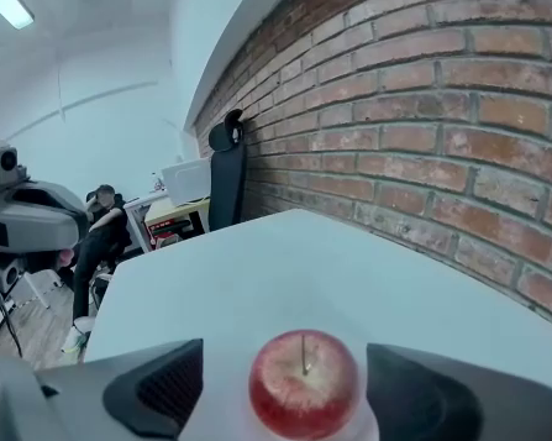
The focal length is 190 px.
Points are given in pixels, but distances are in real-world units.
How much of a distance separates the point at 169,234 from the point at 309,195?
0.88m

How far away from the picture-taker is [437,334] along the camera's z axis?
0.15 meters

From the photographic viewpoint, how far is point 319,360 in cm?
9.2

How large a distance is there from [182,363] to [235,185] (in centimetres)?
76.0

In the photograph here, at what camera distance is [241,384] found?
0.14 m

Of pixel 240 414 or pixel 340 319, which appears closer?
pixel 240 414

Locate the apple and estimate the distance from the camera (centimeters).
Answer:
(304, 383), 8.0 centimeters

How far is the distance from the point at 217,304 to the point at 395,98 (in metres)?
0.49

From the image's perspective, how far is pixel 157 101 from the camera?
192.7 centimetres

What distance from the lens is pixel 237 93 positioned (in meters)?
0.89

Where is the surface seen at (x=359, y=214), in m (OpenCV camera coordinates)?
(0.209, -0.020, 0.444)

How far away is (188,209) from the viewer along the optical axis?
108.2cm

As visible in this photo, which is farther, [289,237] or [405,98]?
[289,237]

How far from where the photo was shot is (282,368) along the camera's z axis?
0.296 feet

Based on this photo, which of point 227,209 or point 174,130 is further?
point 174,130

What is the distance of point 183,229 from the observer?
1.11 m

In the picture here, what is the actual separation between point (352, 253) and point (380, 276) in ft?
0.27

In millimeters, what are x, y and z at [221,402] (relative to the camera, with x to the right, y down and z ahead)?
(-57, 174, 126)
